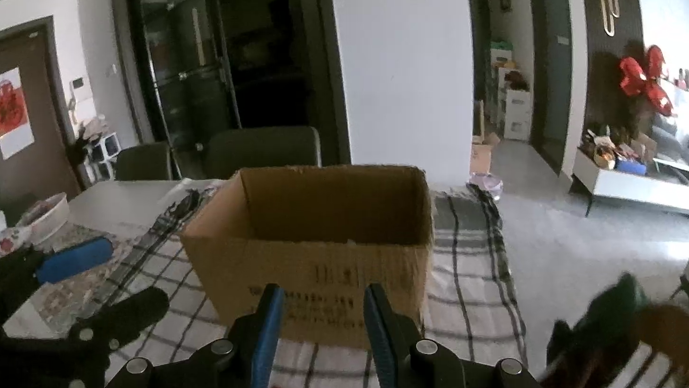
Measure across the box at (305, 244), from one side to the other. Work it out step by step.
True span ≈ 20.3 cm
Edges: (304, 341), (306, 166)
Span in the image = √((306 - 304)² + (341 - 166)²) = 175 px
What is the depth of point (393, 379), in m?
0.070
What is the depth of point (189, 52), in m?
1.504
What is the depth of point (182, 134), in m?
1.855
